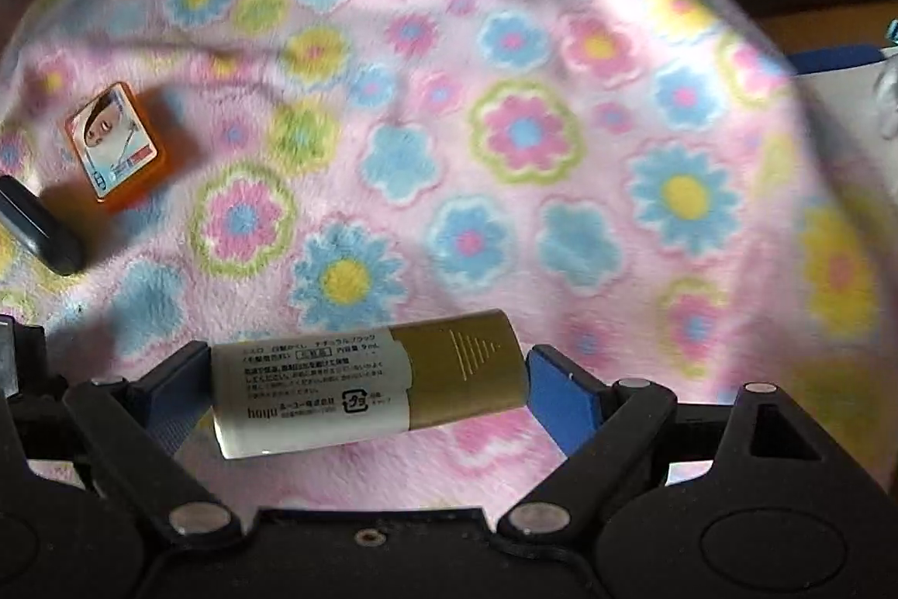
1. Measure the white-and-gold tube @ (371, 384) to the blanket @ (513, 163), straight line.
Approx. 22.5 cm.
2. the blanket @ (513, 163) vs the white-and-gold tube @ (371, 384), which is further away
The blanket.
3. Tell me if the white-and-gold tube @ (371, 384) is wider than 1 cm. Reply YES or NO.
YES.
